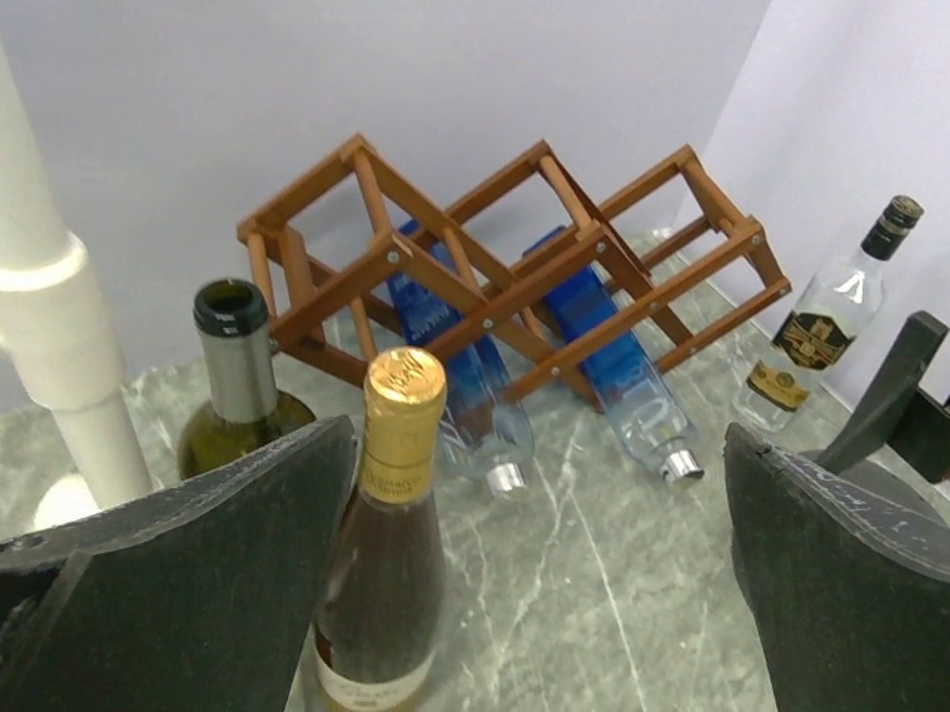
Along the approach axis only, how far from the fingertips to the rack at x=498, y=304? I need it in m. Round it. 0.26
How far must I translate sideways so my jaws align with the rack at x=498, y=304? I need it in m. Round it. Use signs: + is right. -0.05
Which way, and how far, should the hand shift sideways to be centered on the white pipe at x=30, y=270? I need it in m. Round it. Count right as positive. -0.17
If the gripper moves 0.03 m in the direction it points, is it still short of the white pipe at x=30, y=270, or not? yes
